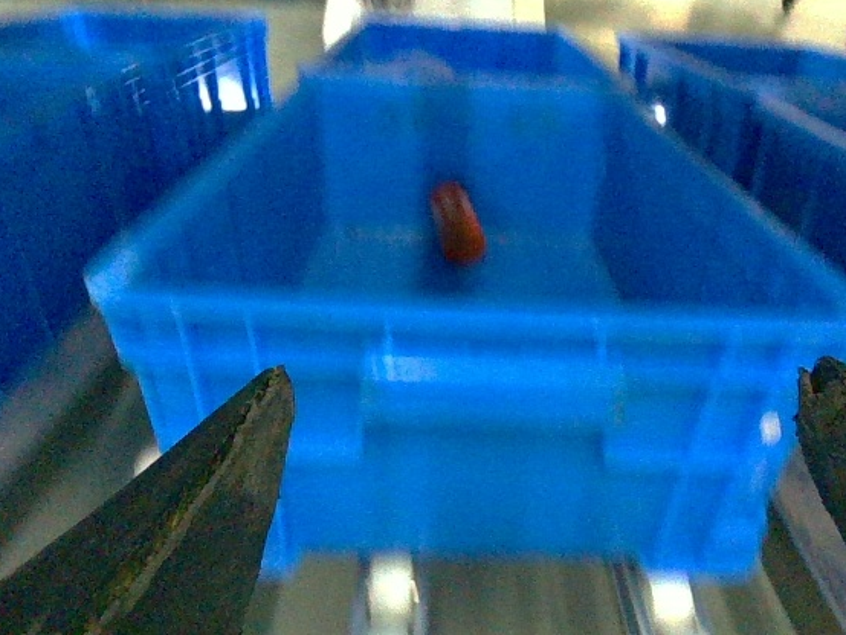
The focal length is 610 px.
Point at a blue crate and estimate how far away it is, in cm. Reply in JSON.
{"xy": [581, 394], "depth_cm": 24.3}
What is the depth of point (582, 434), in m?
0.265
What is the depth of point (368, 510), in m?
0.293
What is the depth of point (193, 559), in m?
0.071
